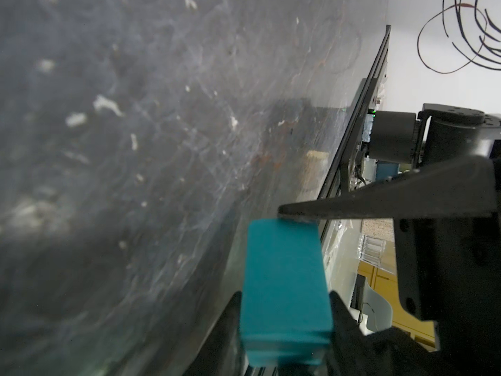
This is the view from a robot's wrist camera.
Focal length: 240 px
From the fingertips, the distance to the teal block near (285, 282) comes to 0.7 inches.
